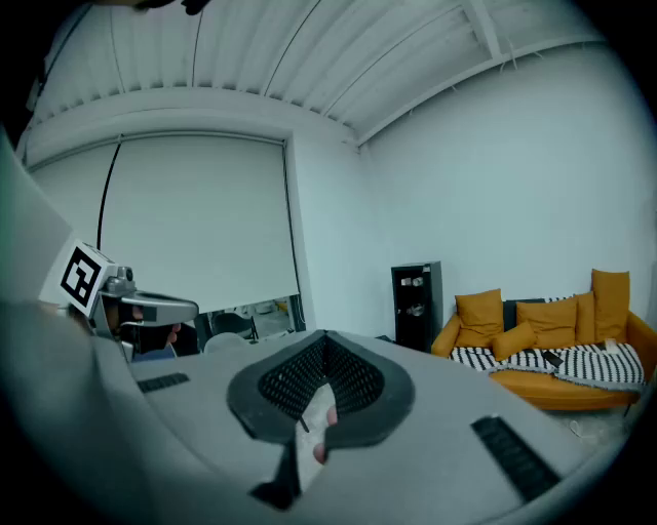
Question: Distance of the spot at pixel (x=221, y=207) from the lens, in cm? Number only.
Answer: 112.9

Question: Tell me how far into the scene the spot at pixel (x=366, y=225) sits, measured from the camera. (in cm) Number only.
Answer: 183.3

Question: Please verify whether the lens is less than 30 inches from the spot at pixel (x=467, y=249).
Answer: Nope.

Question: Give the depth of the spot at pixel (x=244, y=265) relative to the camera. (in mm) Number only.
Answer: 1203

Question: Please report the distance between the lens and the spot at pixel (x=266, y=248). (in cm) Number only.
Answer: 132.3

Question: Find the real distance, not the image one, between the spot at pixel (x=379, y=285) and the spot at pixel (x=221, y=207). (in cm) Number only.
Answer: 186.3

